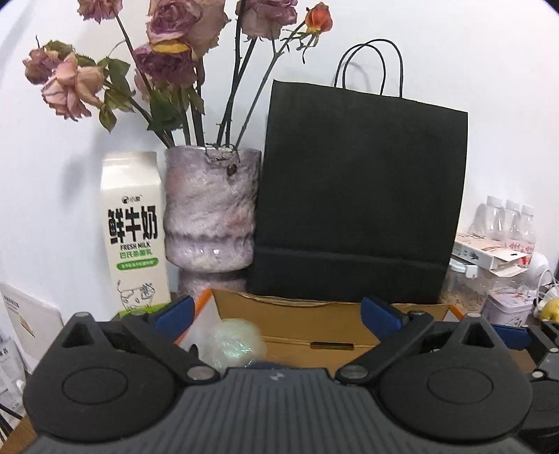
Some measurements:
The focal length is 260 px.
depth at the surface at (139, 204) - 10 in
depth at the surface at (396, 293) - 12 in
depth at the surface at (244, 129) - 15 in
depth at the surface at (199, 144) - 11 in
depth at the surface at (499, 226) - 15 in
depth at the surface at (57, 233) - 18 in
